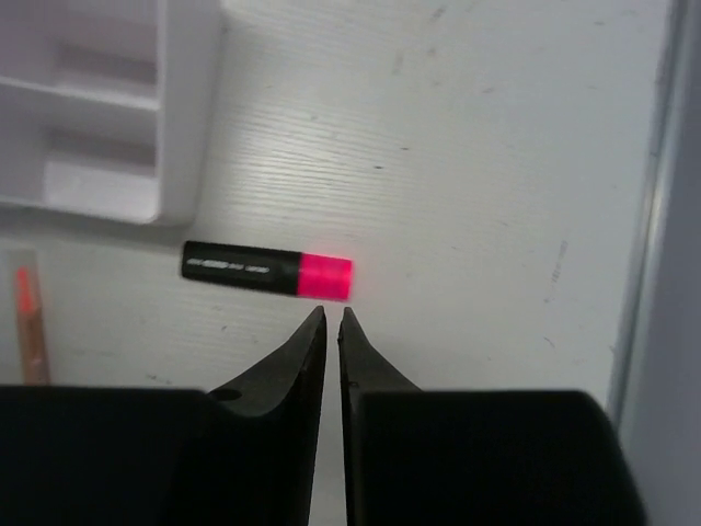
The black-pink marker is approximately 26 millimeters in width.
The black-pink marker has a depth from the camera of 261 millimeters.
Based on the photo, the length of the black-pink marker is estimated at 104 millimeters.
